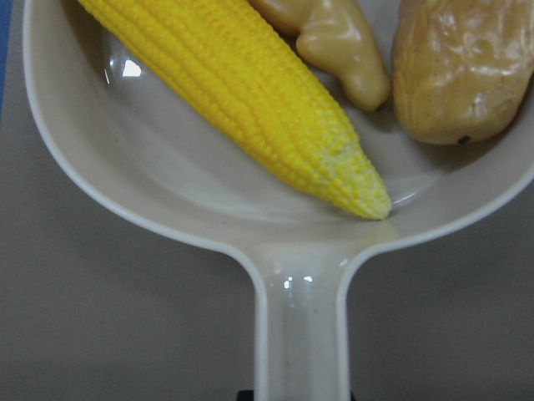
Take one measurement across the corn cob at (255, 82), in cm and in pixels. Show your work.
Actual size ~ 4.9 cm
Endpoints: (215, 127), (288, 46)
Apparent size = sqrt((288 - 215)**2 + (127 - 46)**2) = 109 px
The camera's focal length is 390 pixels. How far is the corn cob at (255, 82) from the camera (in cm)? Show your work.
Distance from the camera = focal length * actual size / apparent size = 390 * 4.9 / 109 = 17.5 cm
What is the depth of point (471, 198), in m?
0.16
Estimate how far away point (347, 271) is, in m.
0.14
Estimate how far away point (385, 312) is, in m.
0.21
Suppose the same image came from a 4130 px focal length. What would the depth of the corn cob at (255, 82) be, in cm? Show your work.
Distance from the camera = focal length * actual size / apparent size = 4130 * 4.9 / 109 = 185.7 cm
